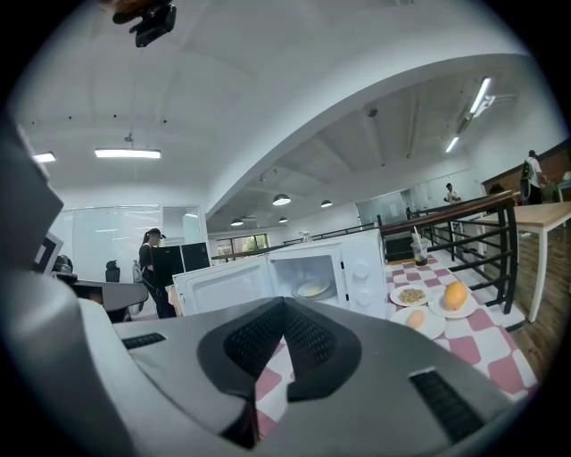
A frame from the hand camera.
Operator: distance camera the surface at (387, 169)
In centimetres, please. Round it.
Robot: Approx. 347 centimetres
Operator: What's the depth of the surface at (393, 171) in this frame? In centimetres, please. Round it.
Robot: Approx. 338 centimetres
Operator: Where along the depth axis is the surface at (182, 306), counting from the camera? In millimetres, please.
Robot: Approx. 291 millimetres
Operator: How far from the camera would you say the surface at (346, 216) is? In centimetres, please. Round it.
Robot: Approx. 421 centimetres
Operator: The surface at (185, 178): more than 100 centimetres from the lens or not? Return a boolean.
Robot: True
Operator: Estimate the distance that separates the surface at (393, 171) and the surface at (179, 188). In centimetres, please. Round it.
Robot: Approx. 606 centimetres
